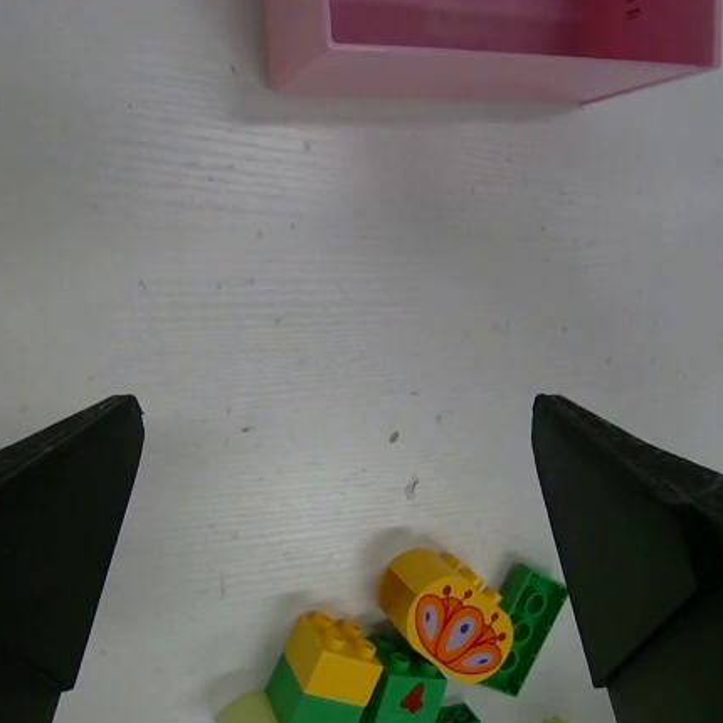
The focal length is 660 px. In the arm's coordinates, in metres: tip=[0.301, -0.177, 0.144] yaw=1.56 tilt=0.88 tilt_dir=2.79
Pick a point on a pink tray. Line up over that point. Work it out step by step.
Pink tray: at (564, 14)
Where the gripper would land: (222, 356)
Error right in the picture ≈ 0.164 m
Error up in the picture ≈ 0.159 m
Picture right, in the arm's axes = (cos(yaw), sin(yaw)) = (cos(1.56), sin(1.56)) = (0.011, 1.000)
Picture up, in the arm's axes = (-sin(yaw), cos(yaw)) = (-1.000, 0.011)
Move = error right · picture right + error up · picture up = 0.164 · (0.011, 1.000) + 0.159 · (-1.000, 0.011) = (-0.157, 0.166) m
Target = tip + move = (0.301, -0.177) + (-0.157, 0.166) = (0.144, -0.011) m
Distance to move = √((-0.157)² + 0.166²) = 0.228 m
Already lined up (within 0.02 m)? 0.228 ≥ 0.02, so no
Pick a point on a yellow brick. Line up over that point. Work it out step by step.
Yellow brick: at (332, 658)
Where the gripper would land: (222, 356)
Error right in the picture ≈ 0.038 m
Error up in the picture ≈ -0.127 m
Picture right, in the arm's axes = (cos(yaw), sin(yaw)) = (cos(1.56), sin(1.56)) = (0.011, 1.000)
Picture up, in the arm's axes = (-sin(yaw), cos(yaw)) = (-1.000, 0.011)
Move = error right · picture right + error up · picture up = 0.038 · (0.011, 1.000) + (-0.127) · (-1.000, 0.011) = (0.127, 0.037) m
Target = tip + move = (0.301, -0.177) + (0.127, 0.037) = (0.428, -0.140) m
Distance to move = √(0.127² + 0.037²) = 0.132 m
Already lined up (within 0.02 m)? 0.132 ≥ 0.02, so no
